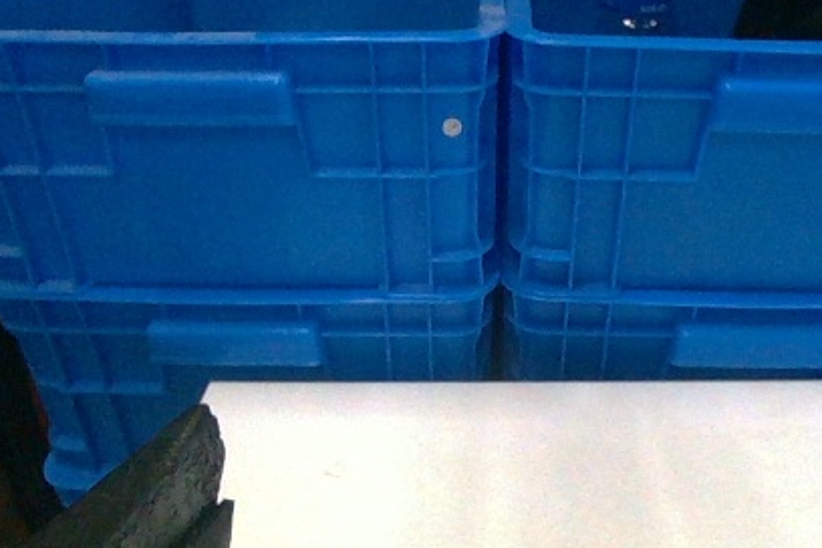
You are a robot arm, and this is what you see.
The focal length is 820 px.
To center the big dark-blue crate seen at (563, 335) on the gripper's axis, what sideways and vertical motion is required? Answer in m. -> right 0.04, then down 0.23
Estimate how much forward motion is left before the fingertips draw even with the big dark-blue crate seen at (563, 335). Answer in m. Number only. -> 0.33
